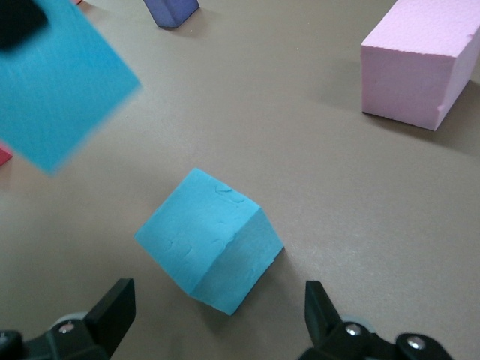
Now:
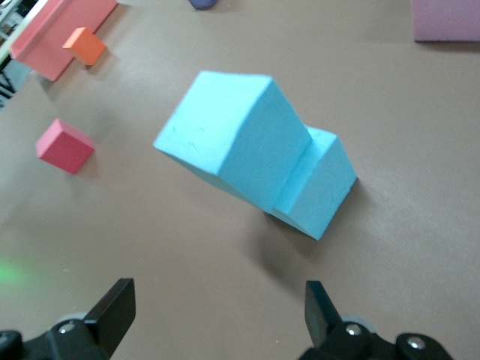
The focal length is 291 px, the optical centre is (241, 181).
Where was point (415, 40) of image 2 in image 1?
[362, 111]
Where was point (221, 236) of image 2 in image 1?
hidden
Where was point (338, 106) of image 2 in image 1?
[279, 164]
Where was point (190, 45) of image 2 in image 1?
[144, 63]
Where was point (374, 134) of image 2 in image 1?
[310, 204]
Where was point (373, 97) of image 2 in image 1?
[315, 162]
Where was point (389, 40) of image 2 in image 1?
[339, 105]
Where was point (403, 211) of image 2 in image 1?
hidden
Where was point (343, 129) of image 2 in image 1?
[281, 191]
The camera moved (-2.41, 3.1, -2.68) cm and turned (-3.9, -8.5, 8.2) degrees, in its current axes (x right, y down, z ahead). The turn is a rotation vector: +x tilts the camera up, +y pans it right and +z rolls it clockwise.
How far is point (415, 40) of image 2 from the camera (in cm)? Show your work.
Match in image 1: (362, 111)
Lens distortion: small
With the camera's turn undone = (362, 111) rotated by (3.9, 8.5, -8.2) degrees = (405, 62)
Parallax in y = 62 - 40 = 22 px
Pixels from centre = 62 - 181 = -119 px
Depth = (focal length × move down - pixels from centre × move ahead) / parallax = (291 × 3.1 - (-119) × (-2.68)) / 22 = (902.1 - 318.92) / 22 = 583.18 / 22 = 26.5 cm
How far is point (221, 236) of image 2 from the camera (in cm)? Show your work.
Match in image 1: hidden, so can't triangulate
Depth ≈ 27.5 cm
